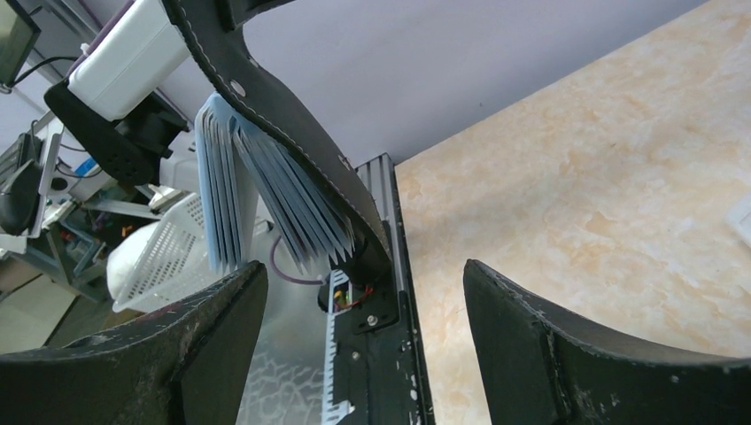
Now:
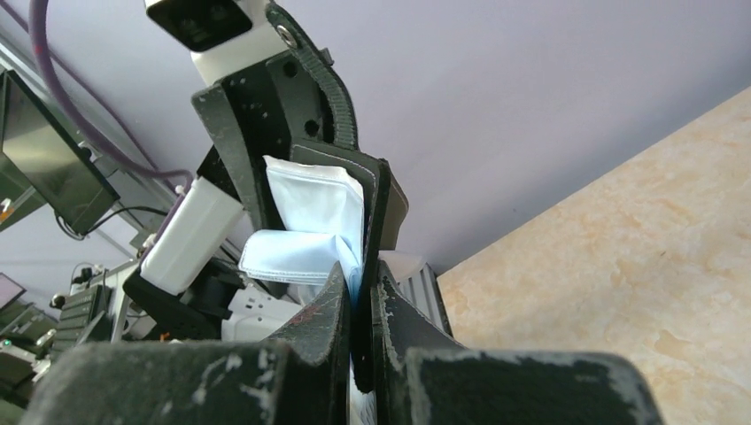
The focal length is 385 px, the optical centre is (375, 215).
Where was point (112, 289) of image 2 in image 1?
[43, 142]
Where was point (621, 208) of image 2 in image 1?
[584, 103]
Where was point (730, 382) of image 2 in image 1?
[642, 254]
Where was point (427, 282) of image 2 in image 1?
[385, 170]
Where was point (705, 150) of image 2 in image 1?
[678, 48]
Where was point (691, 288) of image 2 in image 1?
[631, 175]
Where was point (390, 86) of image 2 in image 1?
out of view
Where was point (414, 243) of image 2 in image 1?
[376, 131]
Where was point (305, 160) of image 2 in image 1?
moved
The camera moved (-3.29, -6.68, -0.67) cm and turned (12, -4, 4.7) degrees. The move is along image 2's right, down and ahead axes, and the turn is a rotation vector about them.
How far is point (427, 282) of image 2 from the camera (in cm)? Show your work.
Same point in image 1: (385, 170)
Lens distortion: small
With the camera's turn undone = (385, 170) rotated by (-12, 4, -4.7) degrees = (412, 249)
Parallax in y = 249 - 282 = -33 px
Pixels from centre = 249 - 215 = 34 px
Depth = (focal length · move down - pixels from centre · move ahead) / parallax = (385 · (-6.68) - 34 · (-0.67)) / (-33) = (-2571.8 - (-22.78)) / (-33) = -2549.02 / (-33) = 77.2 cm
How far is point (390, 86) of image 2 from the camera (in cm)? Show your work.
Same point in image 1: out of view, so can't triangulate
Depth ≈ 64.6 cm
